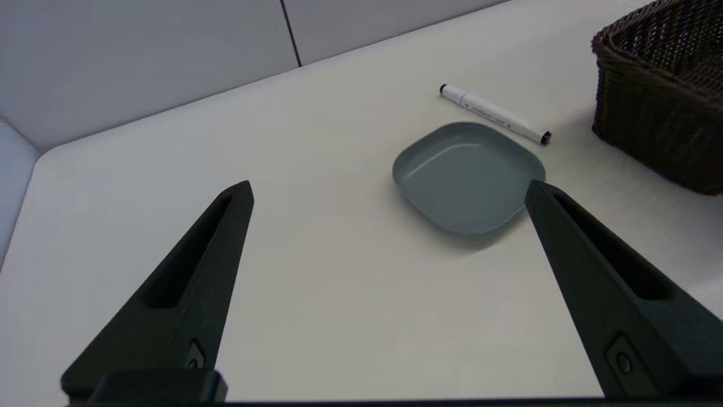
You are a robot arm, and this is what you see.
Work out how far the marker at (495, 115) is from the camera's viewpoint. A rough figure will do. Reply in plain English.
=> Approximately 0.43 m.
Camera distance of the dish at (469, 175)? A rough figure will do. Reply in plain English.
=> Roughly 0.39 m.
How far is the basket at (661, 96) to the spot at pixel (426, 108)? A rough figure will do. Reply in plain English.
=> approx 0.24 m
How far from the camera would you say the basket at (661, 96) is? A rough figure will do. Reply in plain English.
=> About 0.30 m from the camera.
Are the camera and the spot at pixel (9, 269) separated by more than 0.8 m? Answer yes or no.
=> no
Checking: how far is the marker at (495, 115) from the dish at (469, 175)? A rough figure will do. Reply in plain English.
=> About 0.10 m, straight-line.
